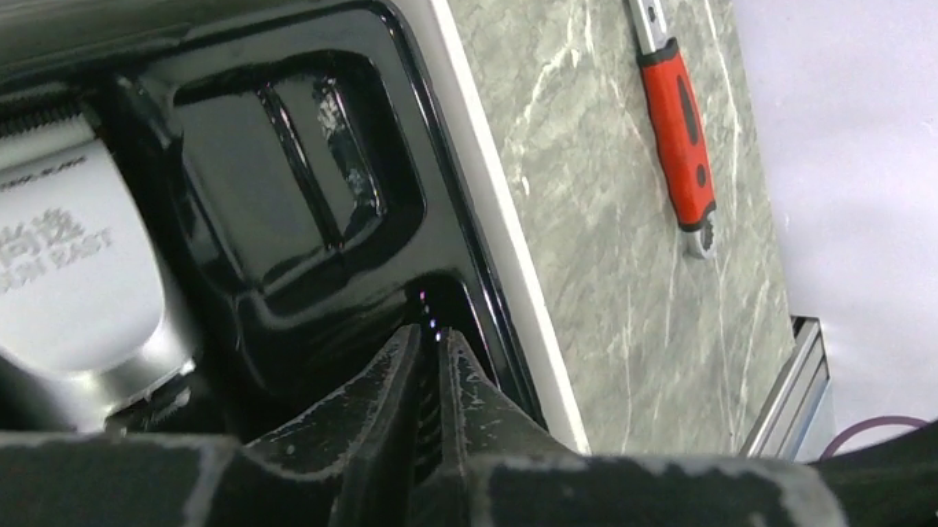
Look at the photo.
Query: What's the straight-line gap from fingertip to the red-handled adjustable wrench located at (676,120), in inches? Just the number.
Result: 9.6
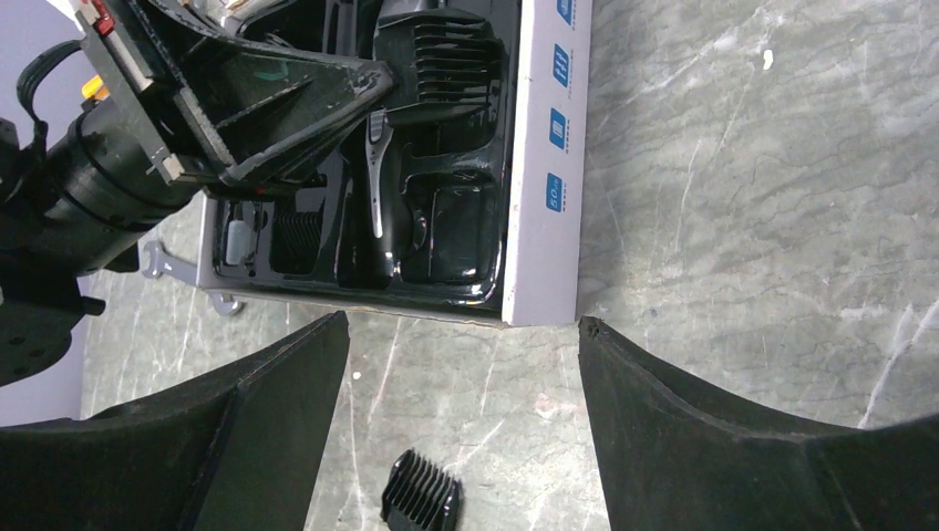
Query: What's the straight-line gap from fingertip to the small black plastic comb attachment located at (422,491), in inches? Just the number.
Result: 6.9
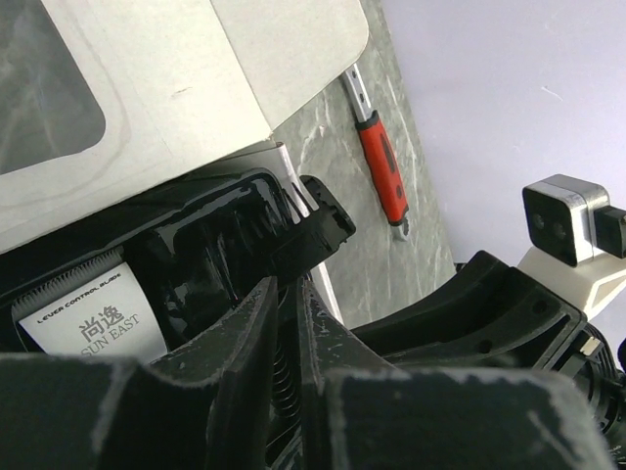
Query: What's the straight-line gap from fingertip to the red-handled adjustable wrench located at (376,141), in inches? Just the number.
Result: 10.2
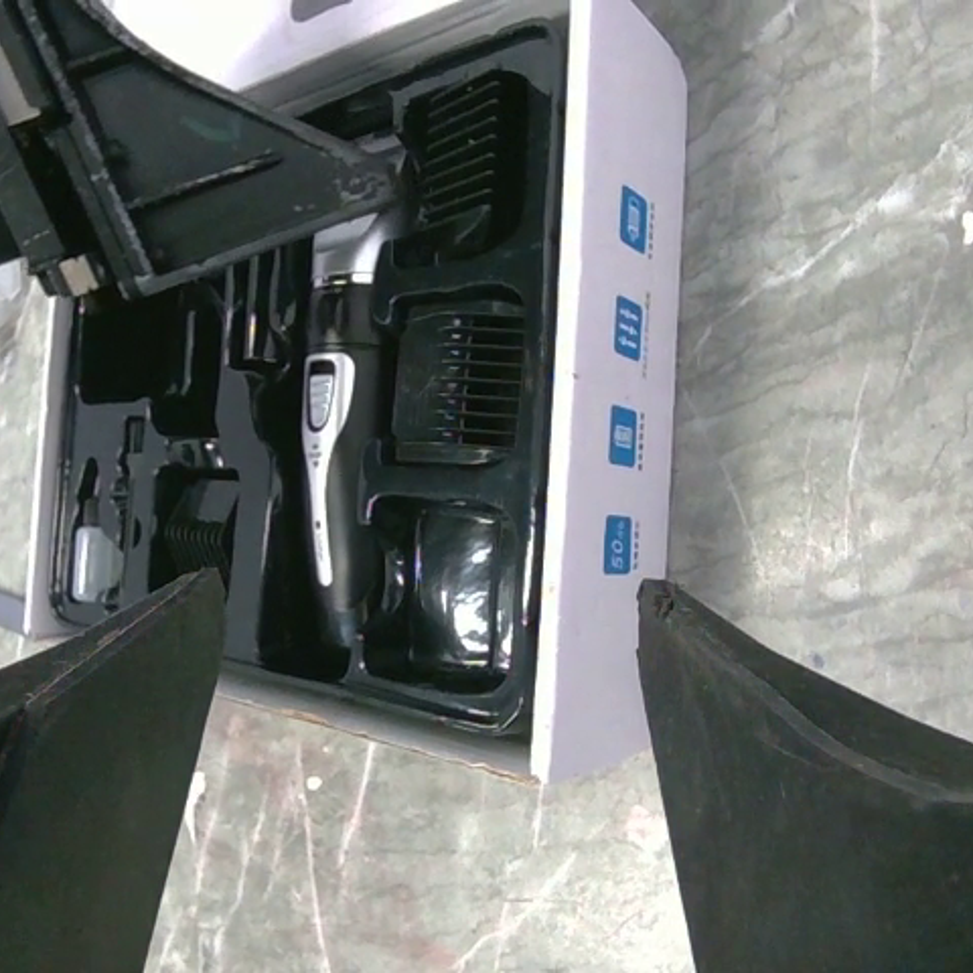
Query: What's the straight-line gap from fingertip to the white box located at (623,140), in inches? Just the number.
Result: 5.7
